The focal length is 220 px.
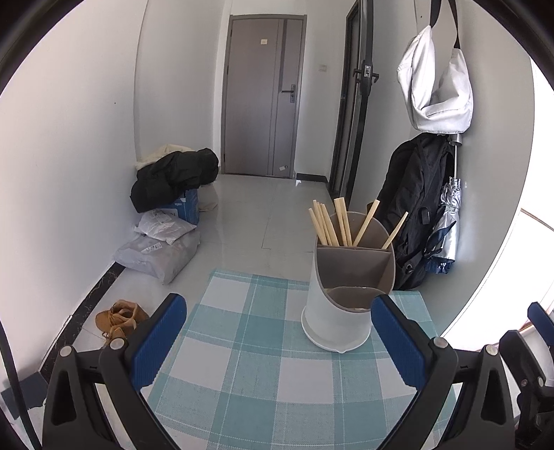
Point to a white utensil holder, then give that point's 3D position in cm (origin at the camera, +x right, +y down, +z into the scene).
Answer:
[340,309], at (7.3, 9.7, 23.0)

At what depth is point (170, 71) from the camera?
43.32 inches

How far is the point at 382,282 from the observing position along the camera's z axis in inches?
10.38

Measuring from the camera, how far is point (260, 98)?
2.090 metres

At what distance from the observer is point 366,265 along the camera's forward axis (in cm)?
27.4

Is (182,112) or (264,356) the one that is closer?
(264,356)

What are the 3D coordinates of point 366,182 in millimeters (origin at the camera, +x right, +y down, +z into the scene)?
(471, -229, 1062)

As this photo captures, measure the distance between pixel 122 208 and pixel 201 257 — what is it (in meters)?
0.515

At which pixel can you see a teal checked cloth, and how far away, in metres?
(264,366), 0.253 metres

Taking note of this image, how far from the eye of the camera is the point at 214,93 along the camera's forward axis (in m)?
2.014

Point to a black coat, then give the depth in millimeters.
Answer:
(172, 179), 981 millimeters

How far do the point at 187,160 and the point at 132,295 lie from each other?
0.715 metres

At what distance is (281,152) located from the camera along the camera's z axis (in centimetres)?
238.1

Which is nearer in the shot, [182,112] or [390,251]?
[390,251]

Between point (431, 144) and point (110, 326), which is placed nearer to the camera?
point (431, 144)

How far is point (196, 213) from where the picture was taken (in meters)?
1.353

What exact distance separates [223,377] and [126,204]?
107.7 cm

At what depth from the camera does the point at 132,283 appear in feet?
2.844

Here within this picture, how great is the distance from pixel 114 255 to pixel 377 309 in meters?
1.183

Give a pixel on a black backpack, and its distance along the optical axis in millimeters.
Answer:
(416, 207), 415 millimeters

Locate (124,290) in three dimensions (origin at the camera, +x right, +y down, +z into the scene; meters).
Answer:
(-0.733, 0.304, 0.819)
